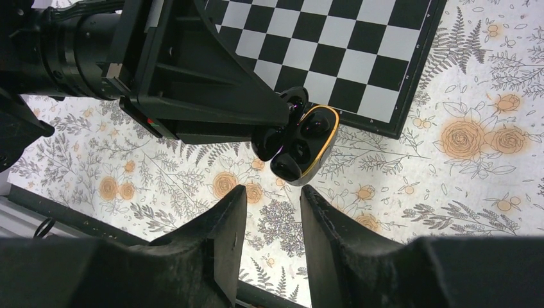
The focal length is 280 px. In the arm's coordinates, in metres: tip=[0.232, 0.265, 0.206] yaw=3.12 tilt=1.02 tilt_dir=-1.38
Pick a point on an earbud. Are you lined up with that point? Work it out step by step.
Earbud: pixel (316, 125)
Where the gripper would land if it went straight down: (330, 189)
Error right in the picture ≈ 0.020 m, after correcting for the viewing angle (in raw pixels, the point is left of the landing spot)
Error up in the picture ≈ 0.040 m
Picture right, in the arm's axes = (cos(yaw), sin(yaw)) = (cos(3.12), sin(3.12)) = (-1.000, 0.022)
Picture up, in the arm's axes = (-sin(yaw), cos(yaw)) = (-0.022, -1.000)
Move = error right × picture right + error up × picture up = 0.020 × (-1.000, 0.022) + 0.040 × (-0.022, -1.000) = (-0.021, -0.040) m
Goal = tip + move = (0.232, 0.265) + (-0.021, -0.040) = (0.211, 0.225) m
Length of the move = √((-0.021)² + (-0.040)²) = 0.045 m
Lined up (within 0.02 m)? 0.045 ≥ 0.02, so no
